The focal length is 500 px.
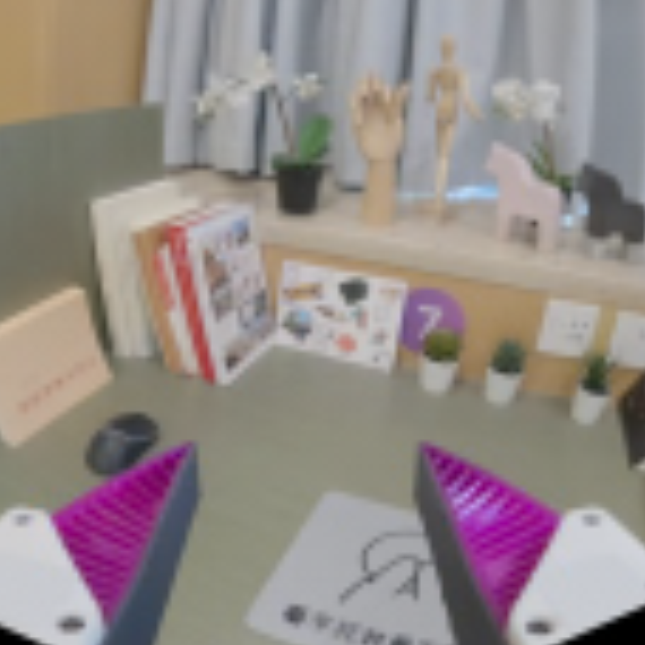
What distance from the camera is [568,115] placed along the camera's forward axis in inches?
33.03

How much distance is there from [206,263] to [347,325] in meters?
0.25

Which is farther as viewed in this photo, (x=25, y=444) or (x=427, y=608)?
(x=25, y=444)

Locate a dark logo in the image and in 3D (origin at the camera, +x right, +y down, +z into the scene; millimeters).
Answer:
[415, 579], at (94, 260, 441)

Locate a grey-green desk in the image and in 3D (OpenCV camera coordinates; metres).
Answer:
(291, 421), at (-0.041, 0.135, 0.665)

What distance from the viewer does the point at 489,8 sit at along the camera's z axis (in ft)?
2.75

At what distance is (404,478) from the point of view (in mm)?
578

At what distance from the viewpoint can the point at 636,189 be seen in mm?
870

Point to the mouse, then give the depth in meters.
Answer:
(121,444), 0.548 meters

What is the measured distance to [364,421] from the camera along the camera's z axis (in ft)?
2.21

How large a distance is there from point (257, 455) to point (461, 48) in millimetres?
888

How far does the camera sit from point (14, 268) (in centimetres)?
55.2

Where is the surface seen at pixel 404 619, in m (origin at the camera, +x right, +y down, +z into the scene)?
(0.078, 0.282, 0.398)

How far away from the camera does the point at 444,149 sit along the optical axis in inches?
30.76

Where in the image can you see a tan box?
(36, 359)

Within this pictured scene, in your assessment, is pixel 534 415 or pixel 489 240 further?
pixel 489 240

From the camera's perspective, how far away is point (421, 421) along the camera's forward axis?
2.230 feet

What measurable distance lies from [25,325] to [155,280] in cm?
20.2

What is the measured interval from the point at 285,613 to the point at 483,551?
377 millimetres

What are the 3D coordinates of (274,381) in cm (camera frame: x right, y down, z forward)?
(-7.2, 9.1, 74.8)
